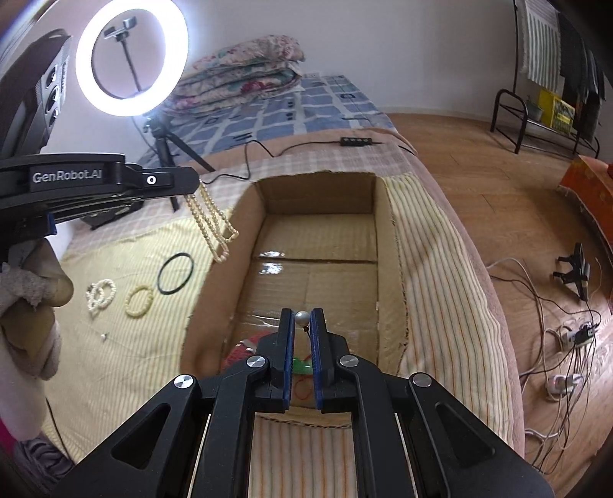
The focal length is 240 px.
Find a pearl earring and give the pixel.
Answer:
(302, 317)

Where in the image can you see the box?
[385, 245]

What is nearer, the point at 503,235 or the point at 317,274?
the point at 317,274

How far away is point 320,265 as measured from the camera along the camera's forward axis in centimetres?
27.2

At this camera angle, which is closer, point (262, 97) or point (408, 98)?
point (262, 97)

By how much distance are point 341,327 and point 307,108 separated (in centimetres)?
77.3

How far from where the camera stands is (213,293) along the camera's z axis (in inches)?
8.69

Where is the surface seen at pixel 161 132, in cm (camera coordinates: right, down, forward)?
(-27.7, -24.2, 36.1)

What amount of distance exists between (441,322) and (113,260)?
54.9 cm

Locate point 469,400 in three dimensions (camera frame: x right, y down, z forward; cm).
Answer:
(16.0, 14.0, 15.1)

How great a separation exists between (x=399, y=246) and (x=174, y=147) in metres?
0.876

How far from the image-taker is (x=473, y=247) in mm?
272

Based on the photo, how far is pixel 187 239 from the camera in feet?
1.150

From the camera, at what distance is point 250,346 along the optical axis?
0.169 m

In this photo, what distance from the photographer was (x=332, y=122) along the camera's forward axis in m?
0.588

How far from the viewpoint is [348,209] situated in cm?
30.8

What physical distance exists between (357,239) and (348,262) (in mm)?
35

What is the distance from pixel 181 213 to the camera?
40.1 centimetres
